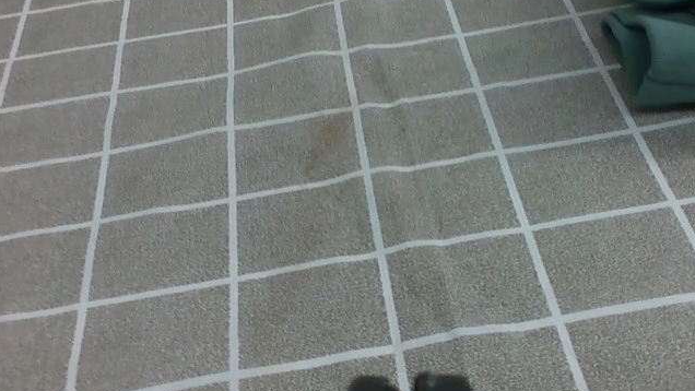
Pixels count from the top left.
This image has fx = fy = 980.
Q1. How far is pixel (657, 63) from me, looking through this camera? (in mm) Roughly is fine.
A1. The depth is 331 millimeters.

Q2. Note to self: check how much farther pixel (66, 128) is from the camera than pixel (160, 319). (in mm) Roughly is fine.
A2. I'd say 84 millimeters.

Q3. Along the viewing direction, how far away is pixel (291, 155)? (in mm) Roughly is fine.
A3. It's about 360 millimeters away.

Q4. Pixel (603, 199) is how far from the camera? (in mm) Roughly is fine.
A4. It's 320 millimeters away.

Q5. how far away is pixel (685, 26) from the camera in this shot
(in mm) Roughly is fine.
A5. Its depth is about 334 millimeters.

